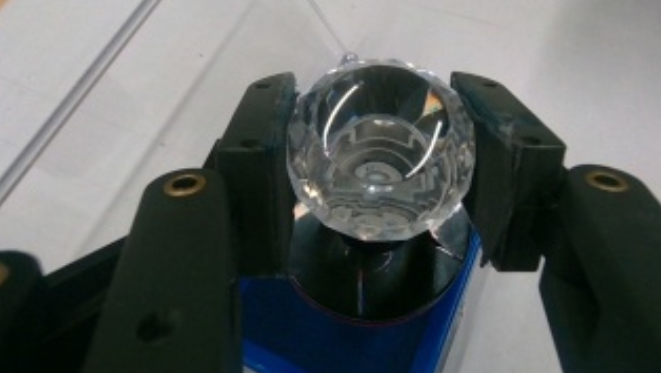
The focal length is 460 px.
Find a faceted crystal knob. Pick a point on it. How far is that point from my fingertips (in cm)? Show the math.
Where the fingertips would meet: pixel (370, 122), depth ≈ 10.8 cm
Faceted crystal knob: pixel (382, 156), depth ≈ 9.6 cm
Ahead = object depth − fingertip depth = 9.6 − 10.8 = -1.2 cm
Right of the fingertips ≈ 0.2 cm
Down from the fingertips ≈ 0.8 cm
Distance = √(ahead² + right² + down²) = √((-1.2)² + 0.2² + 0.8²) = 1.5 cm
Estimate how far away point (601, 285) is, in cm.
6.2
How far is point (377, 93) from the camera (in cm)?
9.9
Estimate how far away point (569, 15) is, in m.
0.228
